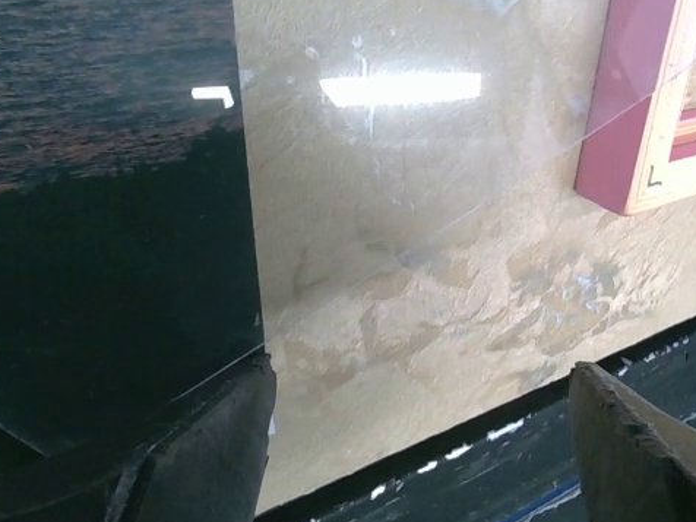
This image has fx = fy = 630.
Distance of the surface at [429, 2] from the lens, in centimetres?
Maybe 13.4 cm.
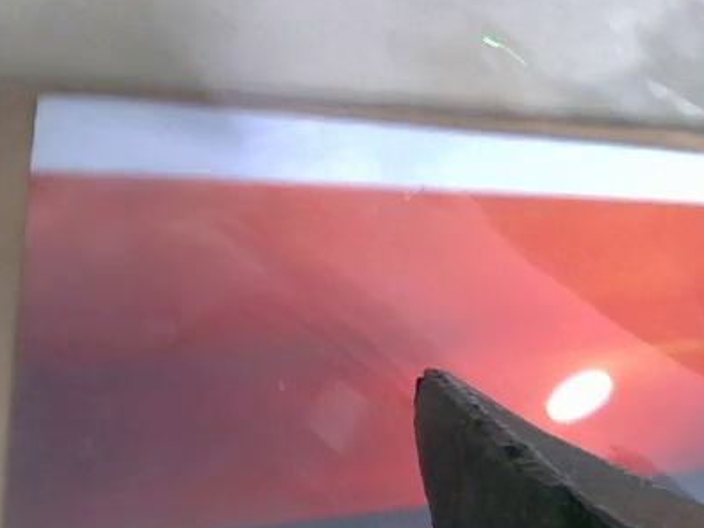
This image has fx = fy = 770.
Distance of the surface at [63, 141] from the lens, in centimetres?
Maybe 16.1 cm.
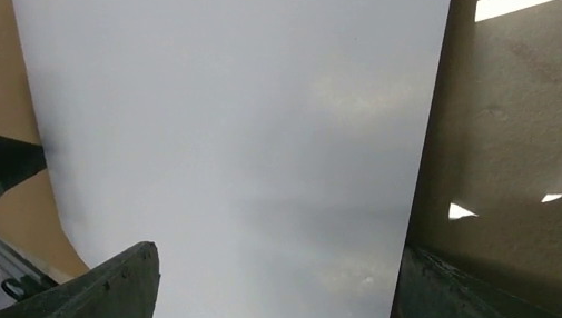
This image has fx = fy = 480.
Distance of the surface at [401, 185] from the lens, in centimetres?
Maybe 14.5 cm.
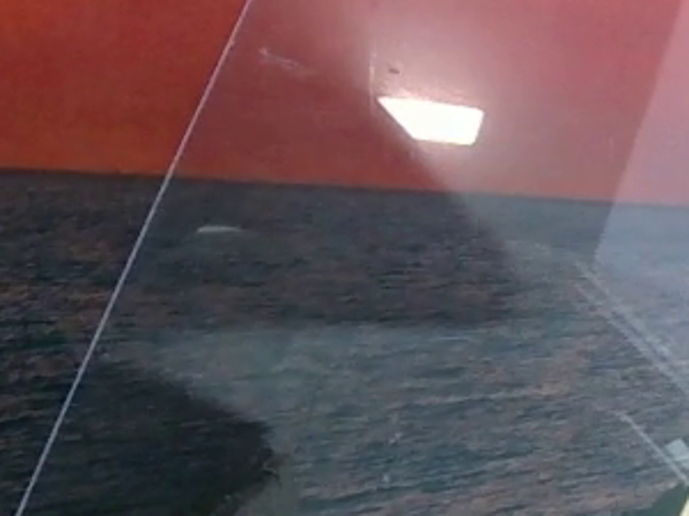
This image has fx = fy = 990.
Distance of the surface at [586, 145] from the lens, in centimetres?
Maybe 14.6 cm.
